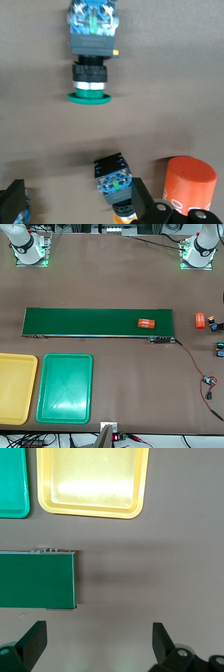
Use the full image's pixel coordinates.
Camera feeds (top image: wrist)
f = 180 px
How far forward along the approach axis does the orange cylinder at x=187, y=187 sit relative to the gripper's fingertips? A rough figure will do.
Approx. 0.01 metres.
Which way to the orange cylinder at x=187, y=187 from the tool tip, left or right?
Right.
